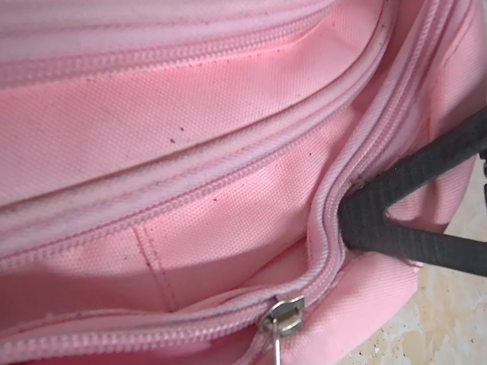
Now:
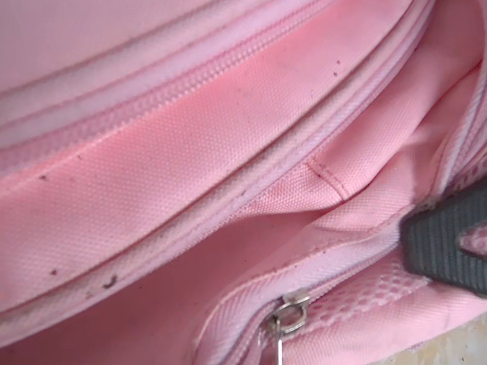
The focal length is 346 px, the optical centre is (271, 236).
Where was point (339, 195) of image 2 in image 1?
moved
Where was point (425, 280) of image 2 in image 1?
moved
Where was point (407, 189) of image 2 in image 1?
moved
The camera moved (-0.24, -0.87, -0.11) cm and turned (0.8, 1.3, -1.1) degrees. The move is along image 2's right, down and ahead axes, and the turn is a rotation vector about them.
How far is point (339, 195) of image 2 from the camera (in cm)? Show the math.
Match in image 1: it moved, so can't triangulate
Depth: about 9.4 cm
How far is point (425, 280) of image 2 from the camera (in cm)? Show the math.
Match in image 1: it moved, so can't triangulate
Depth: about 10.4 cm
